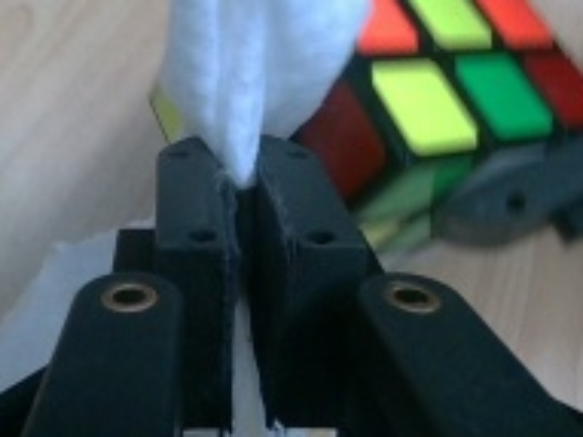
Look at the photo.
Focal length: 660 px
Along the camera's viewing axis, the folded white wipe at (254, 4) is 0.096 meters out.
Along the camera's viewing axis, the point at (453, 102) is 0.107 meters out.
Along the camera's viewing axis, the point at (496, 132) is 0.107 meters out.
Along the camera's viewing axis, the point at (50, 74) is 0.229 meters out.
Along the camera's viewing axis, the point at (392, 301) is 0.073 meters out.
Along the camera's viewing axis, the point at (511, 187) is 0.114 meters out.
